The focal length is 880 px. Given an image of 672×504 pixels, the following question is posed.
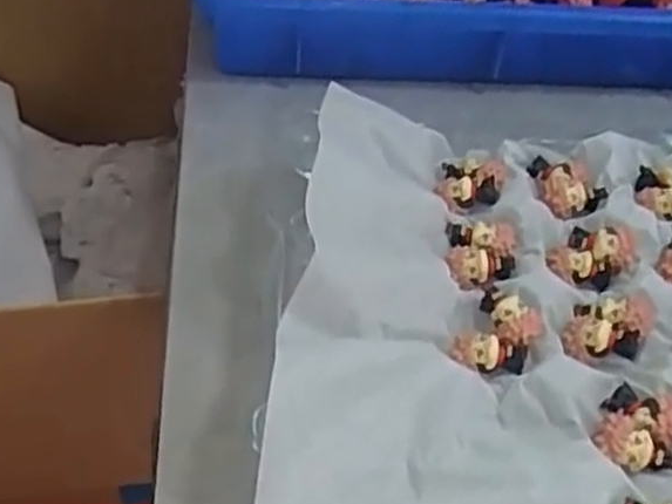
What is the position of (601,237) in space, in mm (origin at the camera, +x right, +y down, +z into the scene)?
(122, -7, 409)

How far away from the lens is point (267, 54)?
0.525 m

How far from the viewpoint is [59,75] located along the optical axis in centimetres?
82.1

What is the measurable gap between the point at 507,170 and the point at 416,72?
0.427 ft

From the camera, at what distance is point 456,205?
0.430 m

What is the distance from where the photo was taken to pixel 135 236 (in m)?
0.758

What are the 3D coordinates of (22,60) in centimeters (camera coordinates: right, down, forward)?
(-28.9, -17.7, 80.5)

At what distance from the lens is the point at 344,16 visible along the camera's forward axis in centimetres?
50.5

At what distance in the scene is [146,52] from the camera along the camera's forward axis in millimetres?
809

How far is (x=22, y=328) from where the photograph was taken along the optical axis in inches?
18.41

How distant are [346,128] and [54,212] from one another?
0.411m

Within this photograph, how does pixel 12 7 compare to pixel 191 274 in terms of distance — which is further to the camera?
pixel 12 7

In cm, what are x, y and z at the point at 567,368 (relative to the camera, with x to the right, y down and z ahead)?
(9.3, 4.7, 36.0)

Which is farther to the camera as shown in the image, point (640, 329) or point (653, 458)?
point (640, 329)

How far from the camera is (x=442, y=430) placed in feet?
1.095

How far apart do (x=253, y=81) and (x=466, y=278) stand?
0.217 m

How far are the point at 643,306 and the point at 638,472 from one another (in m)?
0.079

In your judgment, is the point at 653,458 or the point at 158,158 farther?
the point at 158,158

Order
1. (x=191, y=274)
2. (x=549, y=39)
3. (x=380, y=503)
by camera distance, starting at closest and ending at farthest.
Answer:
(x=380, y=503) → (x=191, y=274) → (x=549, y=39)

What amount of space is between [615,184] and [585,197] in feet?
0.060

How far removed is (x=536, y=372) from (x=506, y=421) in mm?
23

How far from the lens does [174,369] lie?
0.404 m

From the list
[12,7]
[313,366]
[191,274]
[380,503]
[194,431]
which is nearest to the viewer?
[380,503]
